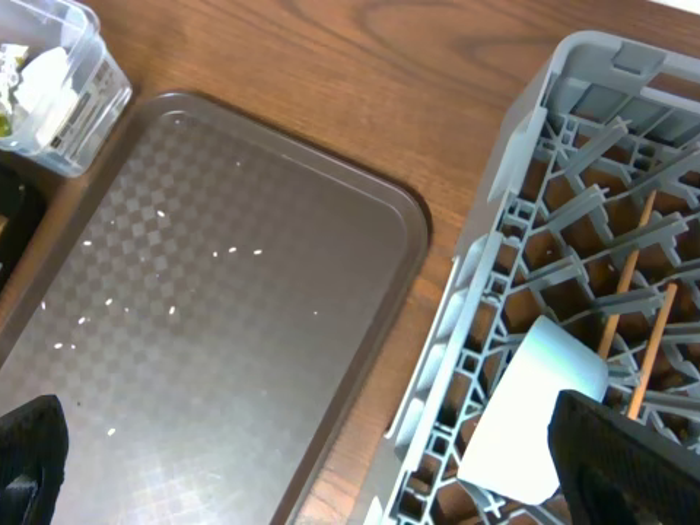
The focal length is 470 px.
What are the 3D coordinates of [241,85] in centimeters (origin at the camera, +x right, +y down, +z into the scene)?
(-10.6, -17.2, 44.9)

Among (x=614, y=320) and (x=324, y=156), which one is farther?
(x=324, y=156)

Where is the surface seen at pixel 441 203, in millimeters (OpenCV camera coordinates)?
(79, -52, 425)

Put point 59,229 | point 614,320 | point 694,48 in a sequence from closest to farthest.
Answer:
point 614,320 → point 59,229 → point 694,48

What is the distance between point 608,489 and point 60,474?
9.7 cm

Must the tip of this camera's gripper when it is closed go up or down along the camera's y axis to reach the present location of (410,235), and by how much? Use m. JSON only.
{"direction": "up", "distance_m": 0.058}

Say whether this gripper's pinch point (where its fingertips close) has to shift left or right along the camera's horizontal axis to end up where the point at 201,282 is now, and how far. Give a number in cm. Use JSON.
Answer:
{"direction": "left", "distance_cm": 12.2}

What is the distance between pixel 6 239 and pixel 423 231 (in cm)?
36.8

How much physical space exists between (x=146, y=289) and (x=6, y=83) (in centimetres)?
25.6

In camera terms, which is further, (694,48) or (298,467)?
(694,48)

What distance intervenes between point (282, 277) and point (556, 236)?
0.761 ft

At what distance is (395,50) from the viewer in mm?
455

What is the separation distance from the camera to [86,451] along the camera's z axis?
379 mm

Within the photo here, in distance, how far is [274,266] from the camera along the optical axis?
0.410 metres

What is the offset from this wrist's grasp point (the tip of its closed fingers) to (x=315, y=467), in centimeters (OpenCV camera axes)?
(-1.9, 12.9, 28.3)

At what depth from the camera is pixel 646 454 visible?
0.235ft

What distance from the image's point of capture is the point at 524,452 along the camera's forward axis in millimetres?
264

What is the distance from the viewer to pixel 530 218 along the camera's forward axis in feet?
1.332

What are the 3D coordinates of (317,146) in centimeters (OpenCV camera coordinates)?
(-3.1, -10.7, 43.5)

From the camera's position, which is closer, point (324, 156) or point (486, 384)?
point (486, 384)

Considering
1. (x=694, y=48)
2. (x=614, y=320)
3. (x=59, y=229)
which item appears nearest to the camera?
(x=614, y=320)

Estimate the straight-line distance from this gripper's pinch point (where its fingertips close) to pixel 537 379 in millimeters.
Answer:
207

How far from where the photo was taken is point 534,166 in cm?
42.2

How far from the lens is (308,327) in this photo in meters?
0.400

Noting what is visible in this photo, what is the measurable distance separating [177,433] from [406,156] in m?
0.311

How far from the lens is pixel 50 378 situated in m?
0.390

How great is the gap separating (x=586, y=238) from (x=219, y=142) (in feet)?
1.095
